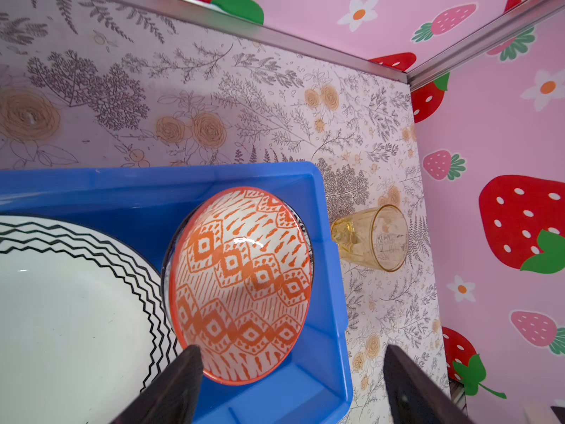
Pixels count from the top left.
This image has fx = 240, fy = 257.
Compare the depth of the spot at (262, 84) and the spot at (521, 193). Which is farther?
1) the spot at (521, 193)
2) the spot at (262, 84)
1

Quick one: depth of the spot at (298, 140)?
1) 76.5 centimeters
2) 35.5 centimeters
2

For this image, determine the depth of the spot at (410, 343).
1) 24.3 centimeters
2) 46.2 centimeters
2

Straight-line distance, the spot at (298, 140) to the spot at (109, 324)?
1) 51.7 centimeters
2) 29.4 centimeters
2

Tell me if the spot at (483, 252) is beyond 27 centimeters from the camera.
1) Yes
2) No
1

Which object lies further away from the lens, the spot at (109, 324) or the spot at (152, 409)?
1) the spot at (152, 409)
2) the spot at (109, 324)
2

